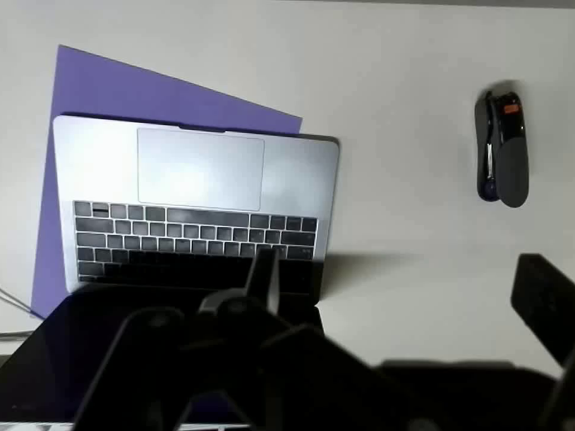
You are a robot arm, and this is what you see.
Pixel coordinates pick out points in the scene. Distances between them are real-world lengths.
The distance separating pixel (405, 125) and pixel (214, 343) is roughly 440 mm.
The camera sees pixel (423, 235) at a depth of 549 mm.
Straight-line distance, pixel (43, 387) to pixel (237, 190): 262 mm.
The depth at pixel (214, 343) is 113 mm.
